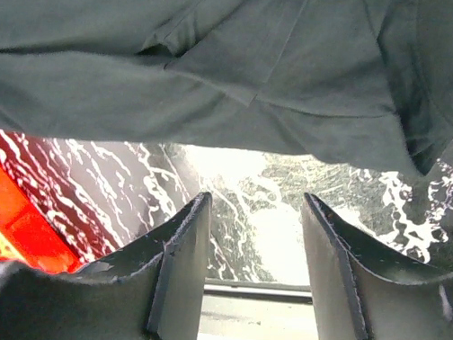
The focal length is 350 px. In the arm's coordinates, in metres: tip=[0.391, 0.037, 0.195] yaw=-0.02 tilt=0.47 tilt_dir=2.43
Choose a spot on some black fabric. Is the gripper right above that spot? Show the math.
Black fabric: at (280, 42)
Spot straight below the gripper: (334, 68)
Error right in the image ≈ -0.046 m
Error up in the image ≈ 0.016 m
Image right, in the arm's axes = (cos(yaw), sin(yaw)) = (cos(-0.02), sin(-0.02)) = (1.000, -0.020)
Image up, in the arm's axes = (-sin(yaw), cos(yaw)) = (0.020, 1.000)
Move = error right × image right + error up × image up = -0.046 × (1.000, -0.020) + 0.016 × (0.020, 1.000) = (-0.046, 0.017) m
New position = tip + move = (0.391, 0.037) + (-0.046, 0.017) = (0.345, 0.054) m
Distance to move = √((-0.046)² + 0.017²) = 0.049 m
Lined up (within 0.02 m)? 0.049 ≥ 0.02, so no
